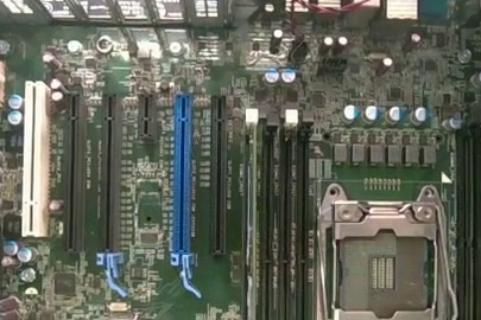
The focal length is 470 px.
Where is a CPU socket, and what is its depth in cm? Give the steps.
Location: (380, 256)
Edges: (316, 273), (445, 271)
Size in pixels = √((445 - 316)² + (273 - 271)²) = 129 px
Actual size ≈ 7.7 cm
Depth = focal length × actual size / size in pixels = 470 × 7.7 / 129 = 28.1 cm
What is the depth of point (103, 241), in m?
0.266
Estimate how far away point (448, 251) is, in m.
0.276
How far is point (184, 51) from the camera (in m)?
0.276
